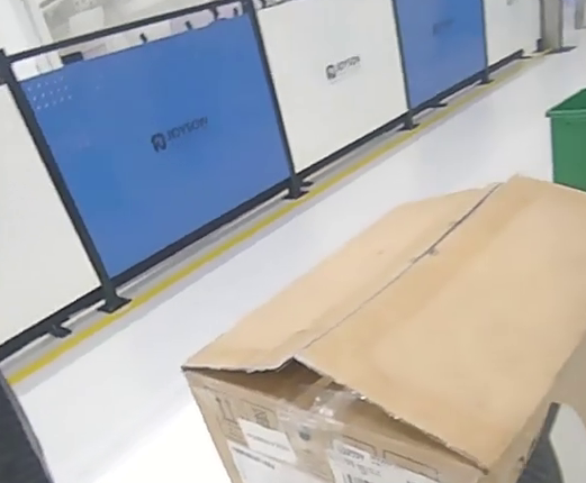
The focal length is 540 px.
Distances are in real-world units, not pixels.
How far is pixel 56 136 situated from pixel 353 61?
2.09 m

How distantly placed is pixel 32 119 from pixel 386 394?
2.53 m

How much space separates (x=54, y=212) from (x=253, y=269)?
0.95 meters

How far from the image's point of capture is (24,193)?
7.888ft

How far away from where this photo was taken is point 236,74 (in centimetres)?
321.2

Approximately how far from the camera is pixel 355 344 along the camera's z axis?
31.2cm

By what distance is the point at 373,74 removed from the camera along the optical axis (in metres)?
4.03

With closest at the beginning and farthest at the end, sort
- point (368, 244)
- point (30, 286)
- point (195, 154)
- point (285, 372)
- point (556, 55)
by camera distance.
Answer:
point (285, 372), point (368, 244), point (30, 286), point (195, 154), point (556, 55)

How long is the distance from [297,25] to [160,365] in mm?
2322

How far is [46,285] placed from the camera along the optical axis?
2471mm

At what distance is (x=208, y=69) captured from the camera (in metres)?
3.08

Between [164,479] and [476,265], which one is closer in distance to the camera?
[476,265]

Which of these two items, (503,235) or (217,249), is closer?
(503,235)

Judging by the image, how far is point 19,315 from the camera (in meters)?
2.38

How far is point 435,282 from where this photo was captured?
1.207ft

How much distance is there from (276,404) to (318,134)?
136.34 inches

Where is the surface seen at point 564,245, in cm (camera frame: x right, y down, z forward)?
(19.3, 0.3, 40.0)

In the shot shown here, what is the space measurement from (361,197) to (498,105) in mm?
1720

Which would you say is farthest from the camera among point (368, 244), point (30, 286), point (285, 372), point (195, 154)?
point (195, 154)

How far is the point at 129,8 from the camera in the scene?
7.51 metres

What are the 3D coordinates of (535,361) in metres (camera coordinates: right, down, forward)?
(0.135, 0.065, 0.295)

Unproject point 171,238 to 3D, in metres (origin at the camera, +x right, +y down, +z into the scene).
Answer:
(-0.647, -0.017, 2.955)

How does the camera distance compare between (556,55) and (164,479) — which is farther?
(556,55)
